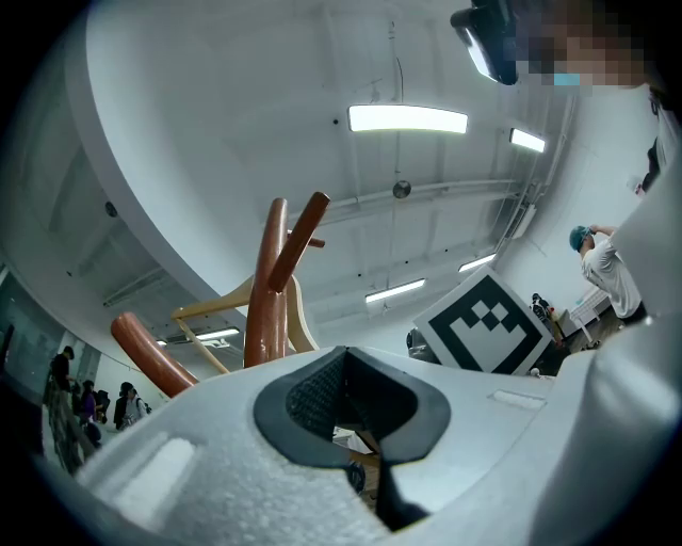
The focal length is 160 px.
**What distance separates the surface at (334, 154) from the camera? Answer in a sentence.**
I'd estimate 5.6 feet.

**Find the distance between the surface at (340, 129) and the camera. Tell me briefly.**
5.0 feet.

**Estimate the distance from the camera to the surface at (405, 171). Tell me briefly.**
Roughly 6.5 feet.

**What's the camera's distance to the surface at (281, 302)? Tell me briefly.**
Maybe 0.4 feet.

